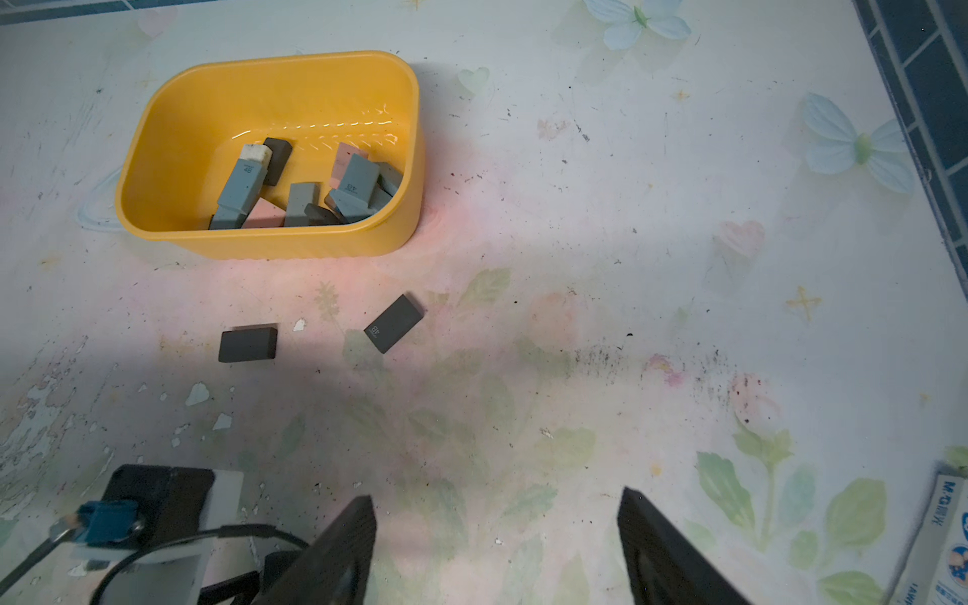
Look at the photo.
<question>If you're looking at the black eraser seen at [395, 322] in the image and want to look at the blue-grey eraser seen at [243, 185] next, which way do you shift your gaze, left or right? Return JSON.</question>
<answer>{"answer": "left"}</answer>
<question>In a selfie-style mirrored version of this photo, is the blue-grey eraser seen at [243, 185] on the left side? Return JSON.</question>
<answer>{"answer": "no"}</answer>
